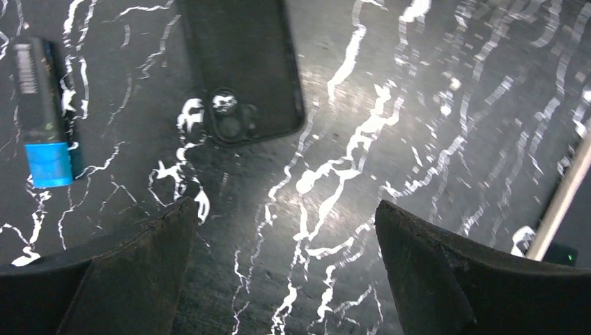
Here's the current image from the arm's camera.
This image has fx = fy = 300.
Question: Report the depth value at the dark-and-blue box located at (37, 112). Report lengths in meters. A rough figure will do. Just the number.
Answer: 0.21

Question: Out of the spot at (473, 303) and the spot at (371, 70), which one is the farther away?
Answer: spot at (371, 70)

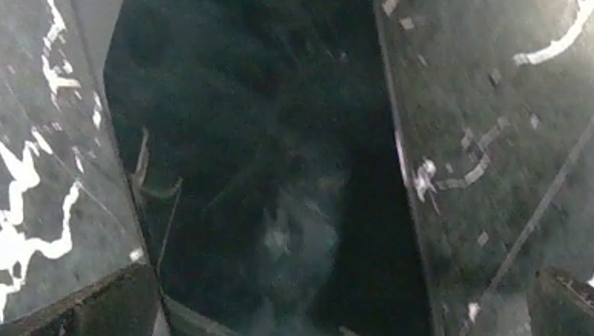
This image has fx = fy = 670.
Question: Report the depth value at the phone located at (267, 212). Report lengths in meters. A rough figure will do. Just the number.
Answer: 0.16

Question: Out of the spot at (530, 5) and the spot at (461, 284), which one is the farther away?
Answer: spot at (461, 284)

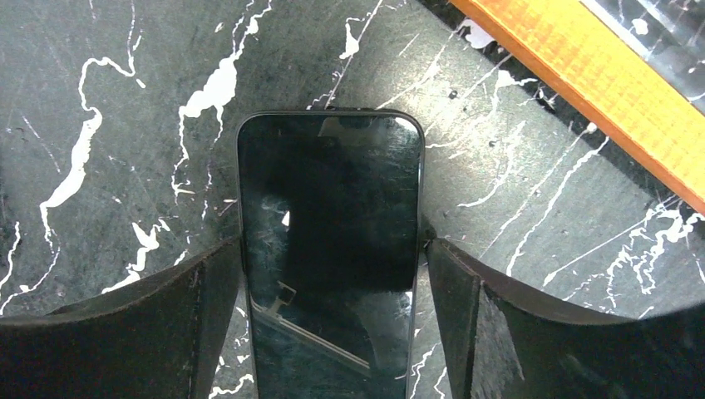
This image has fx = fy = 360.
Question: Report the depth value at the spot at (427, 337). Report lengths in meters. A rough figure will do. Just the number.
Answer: 0.17

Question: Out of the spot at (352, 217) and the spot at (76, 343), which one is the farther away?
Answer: spot at (352, 217)

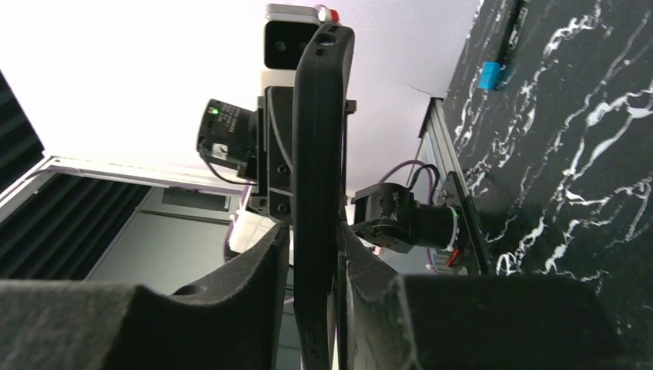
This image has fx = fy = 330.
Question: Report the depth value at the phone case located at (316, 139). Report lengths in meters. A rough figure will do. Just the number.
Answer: 0.11

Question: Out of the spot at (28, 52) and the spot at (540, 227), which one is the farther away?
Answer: spot at (28, 52)

